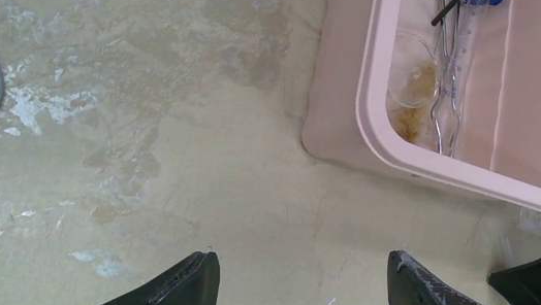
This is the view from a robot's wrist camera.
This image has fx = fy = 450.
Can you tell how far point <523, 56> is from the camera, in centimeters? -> 38.6 centimeters.
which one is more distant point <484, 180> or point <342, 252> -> Point <342, 252>.
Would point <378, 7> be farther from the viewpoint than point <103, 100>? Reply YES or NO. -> NO.
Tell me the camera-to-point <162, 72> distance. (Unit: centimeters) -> 33.8 centimeters.
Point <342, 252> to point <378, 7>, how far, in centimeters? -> 20.7 centimeters.
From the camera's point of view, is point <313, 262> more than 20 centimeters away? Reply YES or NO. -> YES.
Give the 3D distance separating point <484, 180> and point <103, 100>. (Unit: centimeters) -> 25.5 centimeters.
